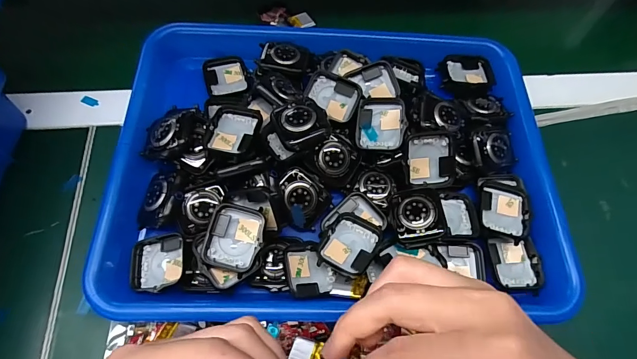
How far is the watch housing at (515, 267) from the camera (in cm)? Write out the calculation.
Edges: (491, 263), (541, 263)
Physical span ≈ 3.6 cm
Span in the image = 541 − 491 = 50 px
Focal length ≈ 370 px
Depth = focal length × physical span / span in the image = 370 × 3.6 / 50 = 26.6 cm
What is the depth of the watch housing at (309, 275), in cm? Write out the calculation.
Edges: (309, 246), (309, 297)
Physical span ≈ 3.5 cm
Span in the image = 297 − 246 = 51 px
Depth = focal length × physical span / span in the image = 370 × 3.5 / 51 = 25.4 cm
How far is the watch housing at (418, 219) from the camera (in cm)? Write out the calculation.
Edges: (390, 219), (445, 219)
Physical span ≈ 3.9 cm
Span in the image = 445 − 390 = 55 px
Depth = focal length × physical span / span in the image = 370 × 3.9 / 55 = 26.2 cm
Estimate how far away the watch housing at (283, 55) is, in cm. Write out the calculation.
Edges: (261, 51), (314, 61)
Physical span ≈ 4.7 cm
Span in the image = √((314 − 261)² + (61 − 51)²) = 54 px
Depth = focal length × physical span / span in the image = 370 × 4.7 / 54 = 32.2 cm
